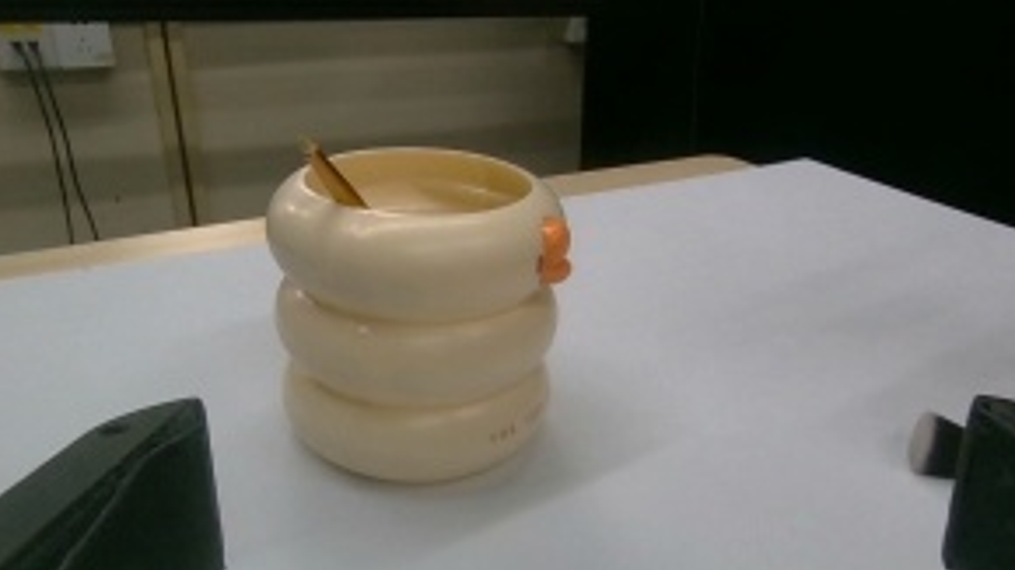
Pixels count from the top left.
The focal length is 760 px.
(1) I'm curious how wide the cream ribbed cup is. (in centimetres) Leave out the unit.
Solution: 9.5
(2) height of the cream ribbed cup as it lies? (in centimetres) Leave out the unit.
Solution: 9.9
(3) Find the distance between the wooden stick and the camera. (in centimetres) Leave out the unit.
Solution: 22.0
